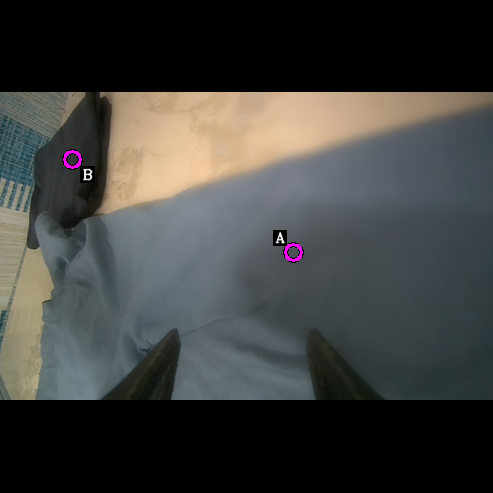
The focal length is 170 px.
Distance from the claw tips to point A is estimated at 7.3 cm.
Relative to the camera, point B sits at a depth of 30.6 cm.
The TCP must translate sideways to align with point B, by 29.9 cm left.
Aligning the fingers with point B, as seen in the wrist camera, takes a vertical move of 7.6 cm up.
